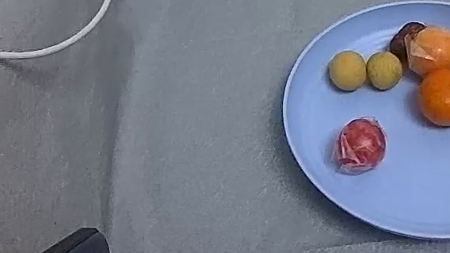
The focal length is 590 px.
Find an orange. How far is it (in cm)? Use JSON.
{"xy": [448, 97], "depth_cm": 37.7}
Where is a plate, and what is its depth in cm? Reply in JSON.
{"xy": [434, 187], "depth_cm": 36.4}
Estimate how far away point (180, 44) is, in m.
0.473
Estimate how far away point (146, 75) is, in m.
0.451
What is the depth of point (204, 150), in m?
0.402
